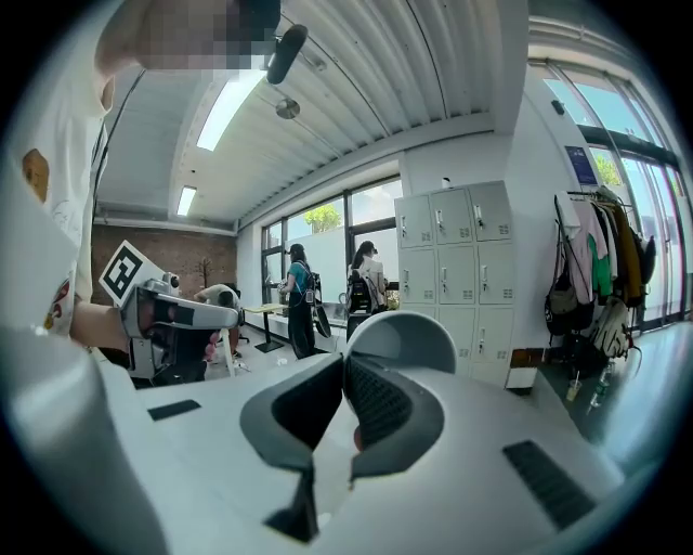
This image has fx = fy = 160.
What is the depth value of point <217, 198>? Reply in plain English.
Seen from the camera, point <217, 198> lies at a depth of 2.75 meters.
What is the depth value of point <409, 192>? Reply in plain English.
Seen from the camera, point <409, 192> lies at a depth of 1.71 meters.
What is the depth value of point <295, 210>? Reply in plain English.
Seen from the camera, point <295, 210> lies at a depth of 3.23 meters.
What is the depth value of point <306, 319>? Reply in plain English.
Seen from the camera, point <306, 319> lies at a depth of 2.15 meters.
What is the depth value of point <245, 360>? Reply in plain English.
Seen from the camera, point <245, 360> lies at a depth of 2.09 meters.
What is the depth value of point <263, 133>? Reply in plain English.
Seen from the camera, point <263, 133> lies at a depth of 1.51 meters.
